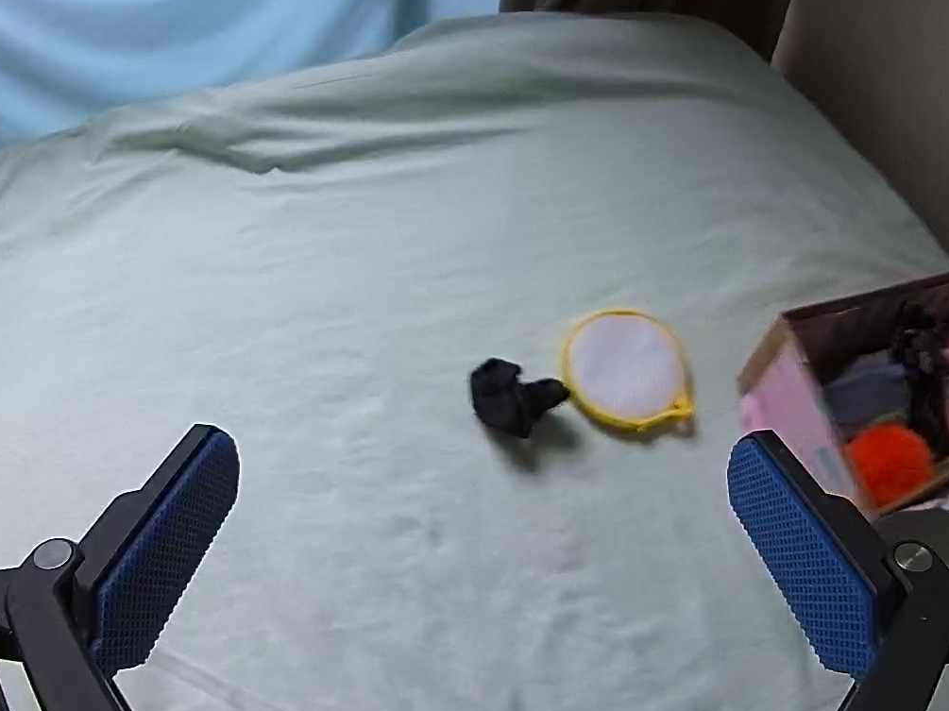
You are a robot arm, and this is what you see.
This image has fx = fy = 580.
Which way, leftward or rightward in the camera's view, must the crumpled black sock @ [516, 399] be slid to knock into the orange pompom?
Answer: Rightward
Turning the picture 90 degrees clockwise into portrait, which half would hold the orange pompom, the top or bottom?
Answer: Bottom
